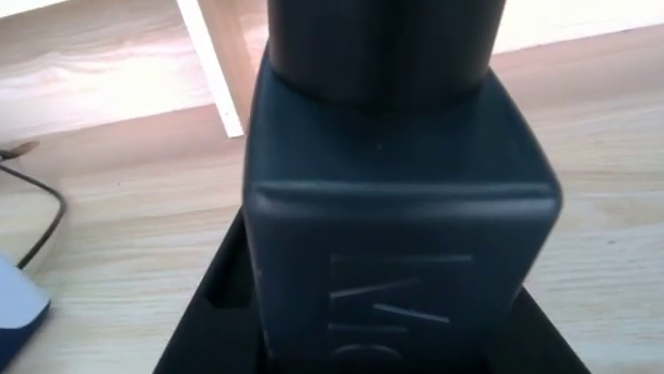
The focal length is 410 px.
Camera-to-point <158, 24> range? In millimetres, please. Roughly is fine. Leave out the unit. 470
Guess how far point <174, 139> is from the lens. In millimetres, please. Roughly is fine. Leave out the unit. 470
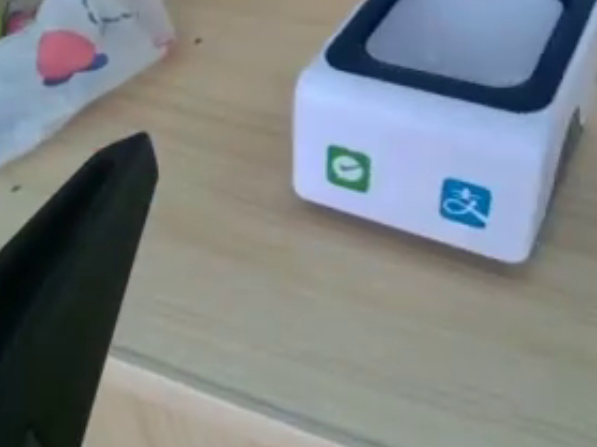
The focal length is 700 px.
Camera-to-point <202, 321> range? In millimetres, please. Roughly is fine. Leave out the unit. 251
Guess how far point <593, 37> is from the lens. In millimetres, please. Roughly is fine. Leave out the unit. 257
